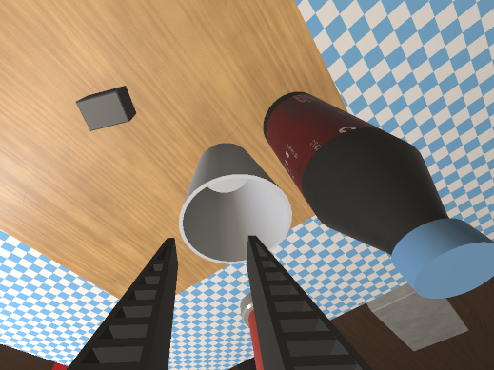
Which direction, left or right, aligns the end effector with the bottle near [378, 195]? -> right
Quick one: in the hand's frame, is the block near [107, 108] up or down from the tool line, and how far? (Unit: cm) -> up by 3.9 cm
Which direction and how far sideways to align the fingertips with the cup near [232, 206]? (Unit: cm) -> right by 2.5 cm
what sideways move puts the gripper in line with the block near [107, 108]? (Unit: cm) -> left by 8.5 cm
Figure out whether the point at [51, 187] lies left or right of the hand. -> left
